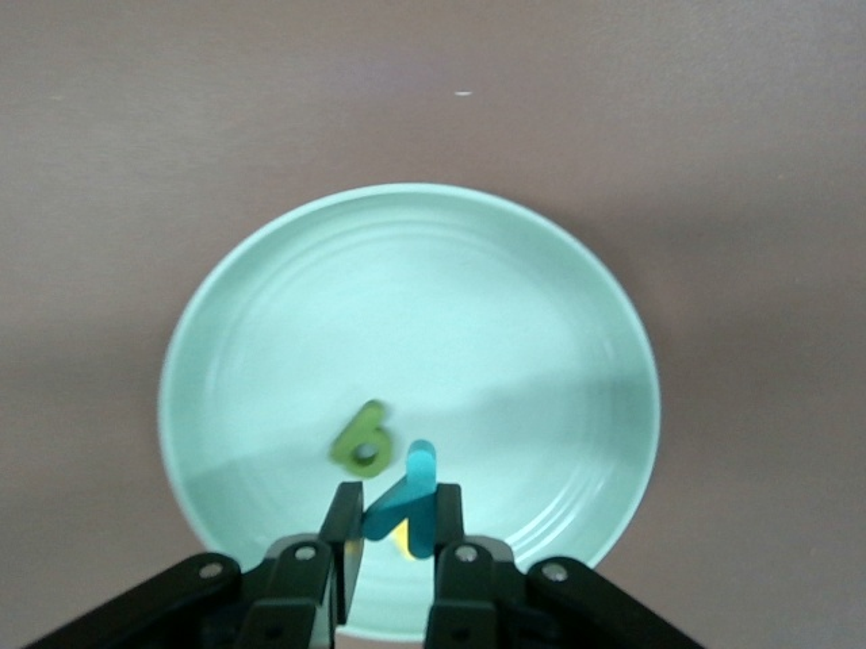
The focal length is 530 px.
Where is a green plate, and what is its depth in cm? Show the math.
Location: (440, 303)
Edge pixels: (162, 377), (655, 374)
Size in the image = sqrt((655 - 162)^2 + (377 - 374)^2) = 493 px
Actual size ≈ 19.0 cm
Distance from the camera = focal length * actual size / size in the image = 530 * 19.0 / 493 = 20.4 cm
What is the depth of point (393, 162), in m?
0.208
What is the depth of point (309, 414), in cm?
22.7
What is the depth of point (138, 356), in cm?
22.6
